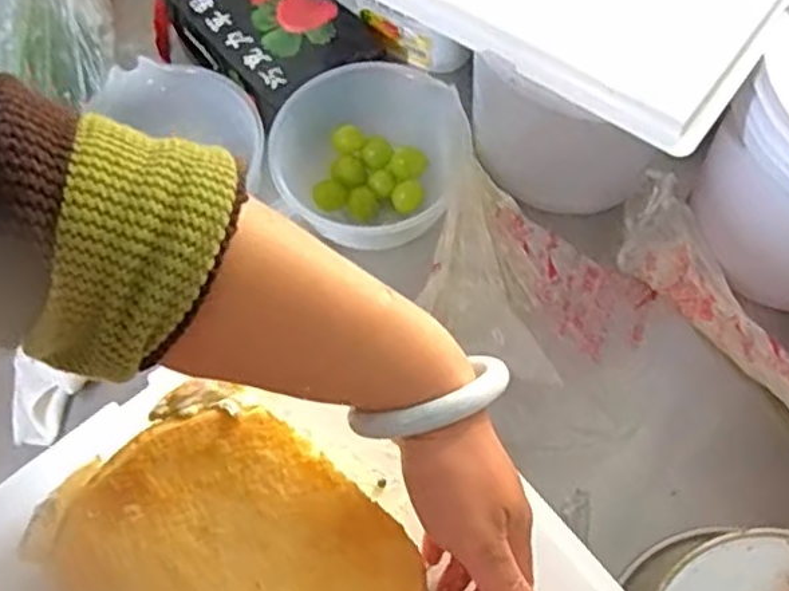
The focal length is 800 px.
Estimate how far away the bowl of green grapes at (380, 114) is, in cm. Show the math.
Endpoints: (266, 152), (472, 152)
Real size: about 17.3 cm
Size in the image = 472 - 266 = 206 px
Depth = focal length * real size / size in the image = 800 * 17.3 / 206 = 67.2 cm
